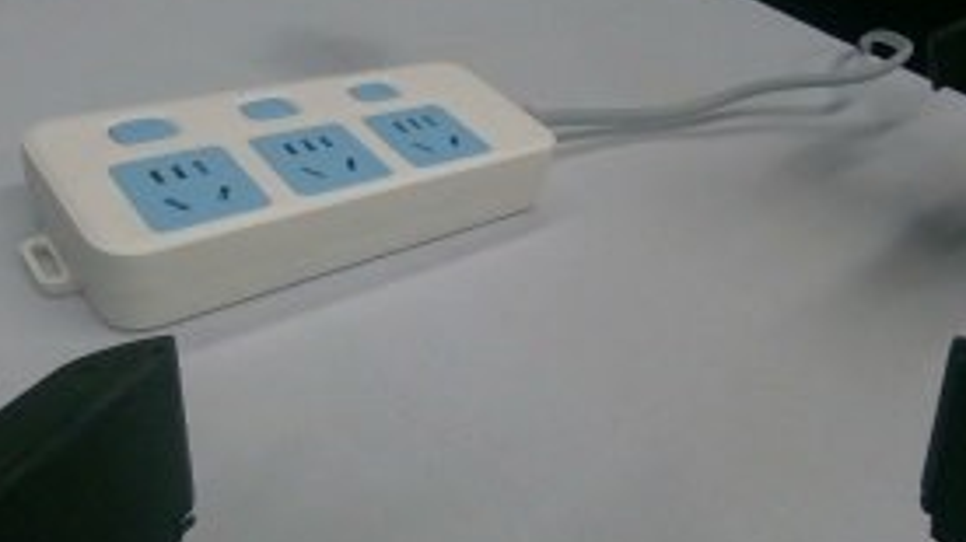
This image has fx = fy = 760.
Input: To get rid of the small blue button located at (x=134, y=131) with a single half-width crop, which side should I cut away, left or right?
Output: left
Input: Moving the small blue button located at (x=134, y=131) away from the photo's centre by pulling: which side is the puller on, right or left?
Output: left
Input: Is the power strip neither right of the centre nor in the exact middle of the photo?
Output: yes
